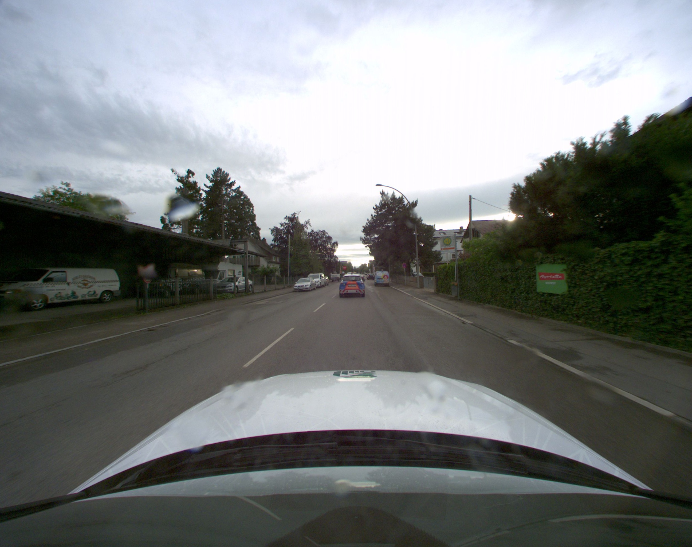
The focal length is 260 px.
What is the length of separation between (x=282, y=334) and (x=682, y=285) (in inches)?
301

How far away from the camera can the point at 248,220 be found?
201ft

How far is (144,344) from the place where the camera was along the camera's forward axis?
6446 mm

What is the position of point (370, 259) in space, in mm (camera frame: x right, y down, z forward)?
(5370, -3371, 71271)

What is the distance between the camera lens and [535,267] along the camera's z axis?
7946 mm

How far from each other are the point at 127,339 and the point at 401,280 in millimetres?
30976

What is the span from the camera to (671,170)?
5.28m

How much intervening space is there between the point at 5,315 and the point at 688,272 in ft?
64.4

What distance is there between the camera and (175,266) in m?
18.8

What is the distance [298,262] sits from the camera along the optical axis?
4225 cm

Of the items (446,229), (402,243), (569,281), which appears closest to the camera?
(569,281)

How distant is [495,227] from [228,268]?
76.0 ft

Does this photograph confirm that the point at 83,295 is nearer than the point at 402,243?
Yes

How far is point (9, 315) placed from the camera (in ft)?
32.8

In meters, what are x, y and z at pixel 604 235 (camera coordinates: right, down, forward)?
(5.91, -0.83, 6.04)

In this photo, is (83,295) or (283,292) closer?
(83,295)

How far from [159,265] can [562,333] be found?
22.1 meters

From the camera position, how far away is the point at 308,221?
6247 centimetres

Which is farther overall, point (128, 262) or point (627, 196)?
point (128, 262)

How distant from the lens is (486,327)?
22.8 ft

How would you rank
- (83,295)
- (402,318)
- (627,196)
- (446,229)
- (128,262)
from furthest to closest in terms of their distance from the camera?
(446,229)
(128,262)
(83,295)
(402,318)
(627,196)

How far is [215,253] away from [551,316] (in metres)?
29.5

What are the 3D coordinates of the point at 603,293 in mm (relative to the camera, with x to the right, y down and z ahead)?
(5540, 457, 5678)
